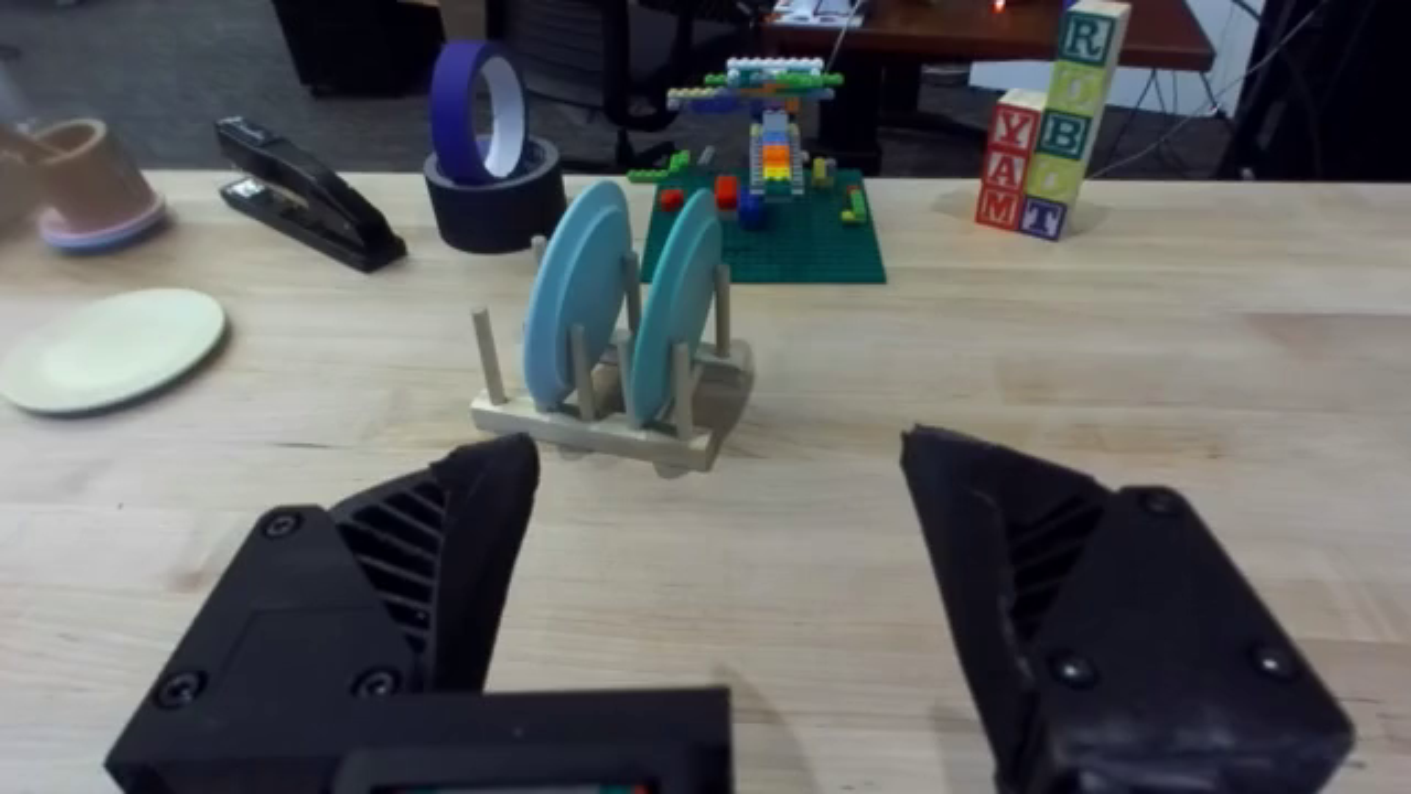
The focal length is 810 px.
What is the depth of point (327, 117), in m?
3.099
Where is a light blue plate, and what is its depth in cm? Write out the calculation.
Location: (580, 294)
Opposite edges: (543, 405), (612, 184)
Apparent size = √((612 − 543)² + (405 − 184)²) = 232 px
True size ≈ 10.9 cm
Distance from the camera = focal length × true size ÷ apparent size = 810 × 10.9 ÷ 232 = 38.1 cm
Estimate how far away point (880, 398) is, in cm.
43.5
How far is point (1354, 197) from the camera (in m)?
0.600
